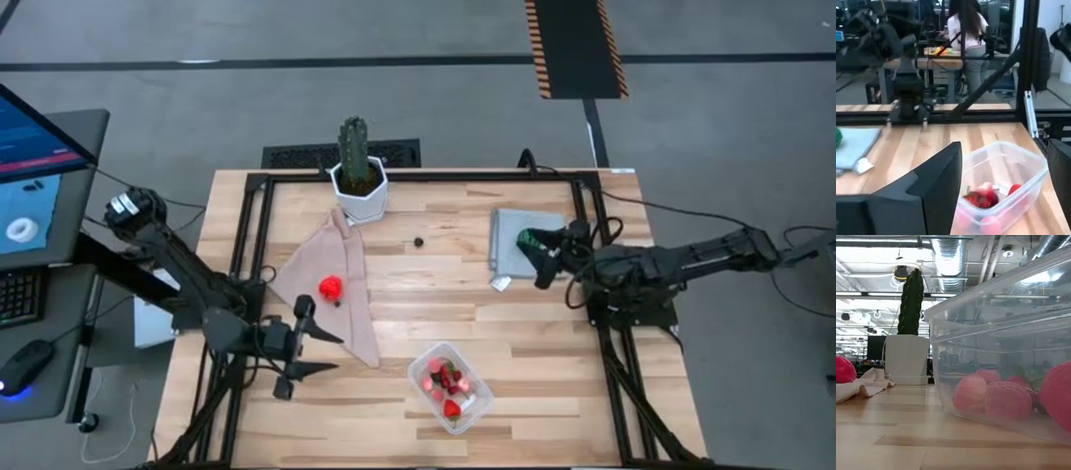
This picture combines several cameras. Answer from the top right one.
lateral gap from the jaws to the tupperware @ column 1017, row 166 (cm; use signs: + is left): -5
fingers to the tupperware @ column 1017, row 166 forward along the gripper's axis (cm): 28
